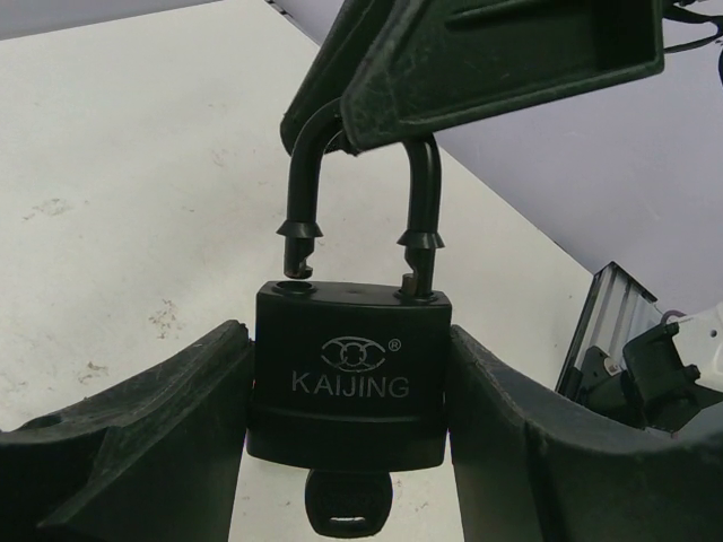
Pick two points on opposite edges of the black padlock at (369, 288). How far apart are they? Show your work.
Physical size ≈ 4.7 cm
Opposite edges: (268, 282), (443, 294)
Apparent size = √((443 − 268)² + (294 − 282)²) = 175 px
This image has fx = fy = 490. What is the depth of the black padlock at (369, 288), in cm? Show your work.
Depth = focal length × physical size / apparent size = 490 × 4.7 / 175 = 13.2 cm
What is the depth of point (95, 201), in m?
0.447
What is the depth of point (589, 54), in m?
0.122
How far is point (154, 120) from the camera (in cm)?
53.6
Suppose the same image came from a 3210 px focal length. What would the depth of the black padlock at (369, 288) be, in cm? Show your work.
Depth = focal length × physical size / apparent size = 3210 × 4.7 / 175 = 86.2 cm
